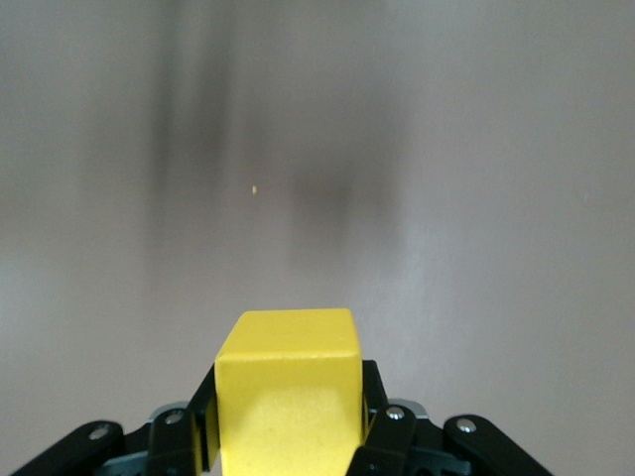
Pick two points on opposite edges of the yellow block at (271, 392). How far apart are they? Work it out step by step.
Physical size ≈ 4.8 cm
Opposite edges: (217, 392), (361, 392)
Size in the image = 361 - 217 = 144 px
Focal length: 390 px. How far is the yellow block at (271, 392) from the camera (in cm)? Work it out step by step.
Distance = focal length × physical size / size in the image = 390 × 4.8 / 144 = 13.0 cm
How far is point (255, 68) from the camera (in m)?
0.364
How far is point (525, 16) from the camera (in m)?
0.331
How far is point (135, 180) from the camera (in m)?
0.385
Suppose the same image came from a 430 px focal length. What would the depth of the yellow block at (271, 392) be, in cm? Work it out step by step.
Distance = focal length × physical size / size in the image = 430 × 4.8 / 144 = 14.3 cm
